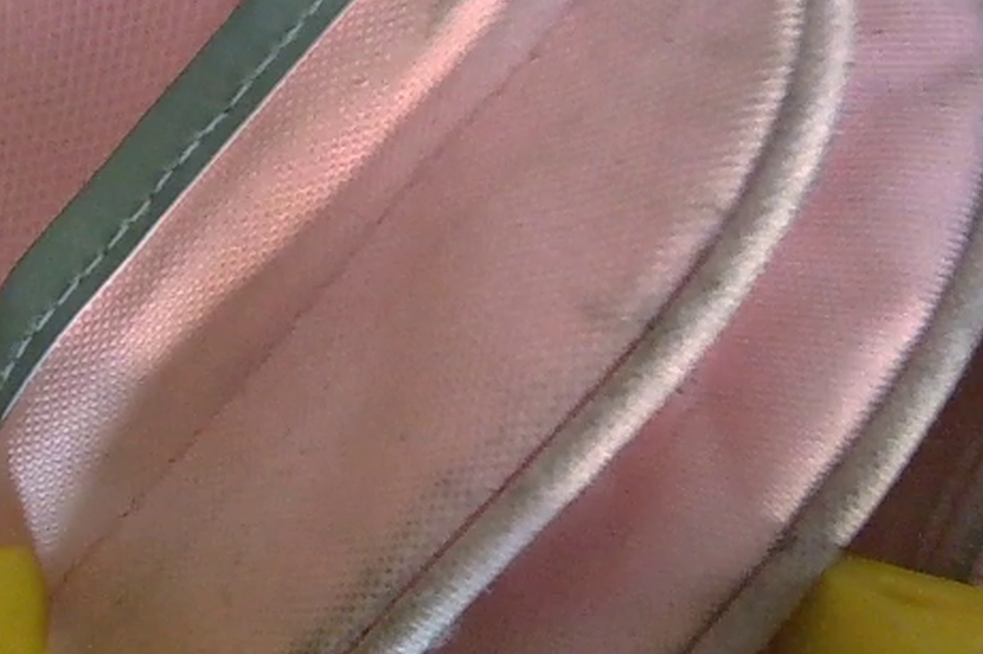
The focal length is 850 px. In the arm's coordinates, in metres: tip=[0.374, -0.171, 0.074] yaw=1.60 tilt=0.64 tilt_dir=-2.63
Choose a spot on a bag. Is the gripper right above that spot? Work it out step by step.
Bag: pixel (421, 220)
Spot straight below the gripper: (407, 595)
Gap right in the image ≈ 0.001 m
Gap up in the image ≈ 0.043 m
Image right, in the arm's axes = (cos(yaw), sin(yaw)) = (cos(1.60), sin(1.60)) = (-0.029, 1.000)
Image up, in the arm's axes = (-sin(yaw), cos(yaw)) = (-1.000, -0.029)
Move = gap right × image right + gap up × image up = 0.001 × (-0.029, 1.000) + 0.043 × (-1.000, -0.029) = (-0.043, 0.000) m
Target = tip + move = (0.374, -0.171) + (-0.043, 0.000) = (0.331, -0.171) m
Length of the move = √((-0.043)² + 0.000²) = 0.043 m
Lined up (within 0.02 m)? 0.043 ≥ 0.02, so no
